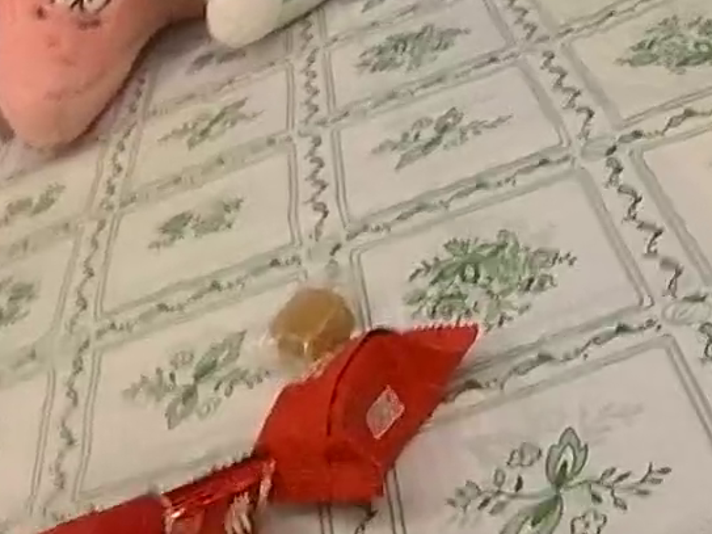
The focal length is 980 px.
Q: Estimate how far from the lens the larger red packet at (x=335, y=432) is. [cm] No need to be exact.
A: Depth: 25cm.
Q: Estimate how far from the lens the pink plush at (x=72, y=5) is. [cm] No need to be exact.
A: Depth: 49cm.
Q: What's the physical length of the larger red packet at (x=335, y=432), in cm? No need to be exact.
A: About 6cm.
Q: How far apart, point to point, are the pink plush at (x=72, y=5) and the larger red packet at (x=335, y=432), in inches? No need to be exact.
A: Around 15in.
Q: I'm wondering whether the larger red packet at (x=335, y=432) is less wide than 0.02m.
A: No.
